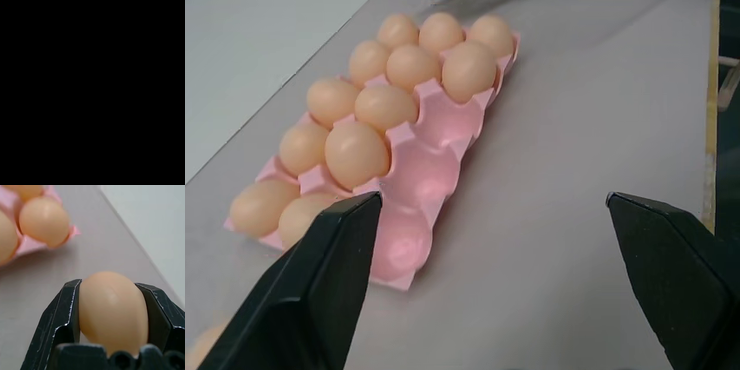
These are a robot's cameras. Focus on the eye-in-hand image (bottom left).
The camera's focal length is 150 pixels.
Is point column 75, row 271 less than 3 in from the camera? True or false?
False
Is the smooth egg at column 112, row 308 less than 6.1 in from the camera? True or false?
True
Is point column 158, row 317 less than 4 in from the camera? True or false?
True
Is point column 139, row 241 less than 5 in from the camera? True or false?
False
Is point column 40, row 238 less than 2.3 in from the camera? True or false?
False
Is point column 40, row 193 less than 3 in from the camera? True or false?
False
